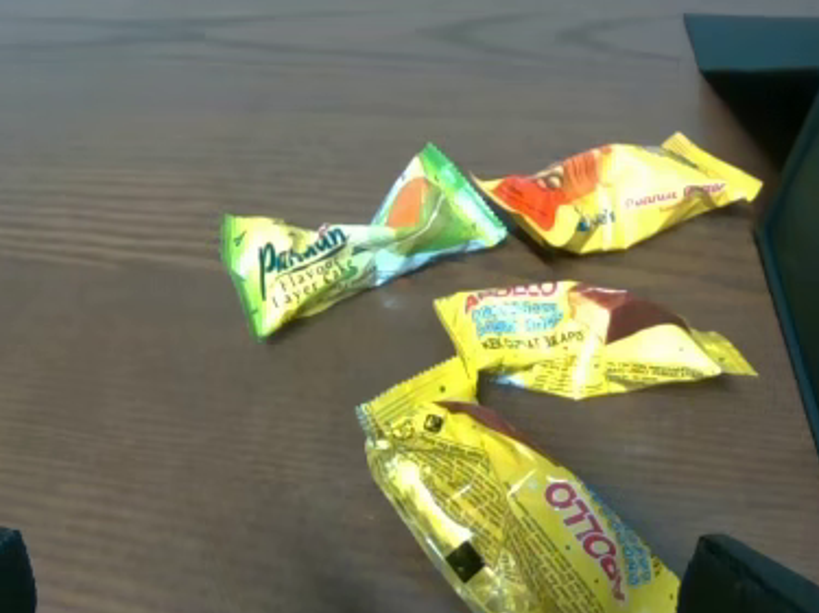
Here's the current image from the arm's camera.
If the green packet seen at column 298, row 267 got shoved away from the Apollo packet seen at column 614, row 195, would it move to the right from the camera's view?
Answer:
No.
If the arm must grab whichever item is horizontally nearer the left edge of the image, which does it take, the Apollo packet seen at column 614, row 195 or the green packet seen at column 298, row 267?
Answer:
The green packet.
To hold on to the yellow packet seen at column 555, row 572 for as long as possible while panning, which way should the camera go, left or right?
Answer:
Right.
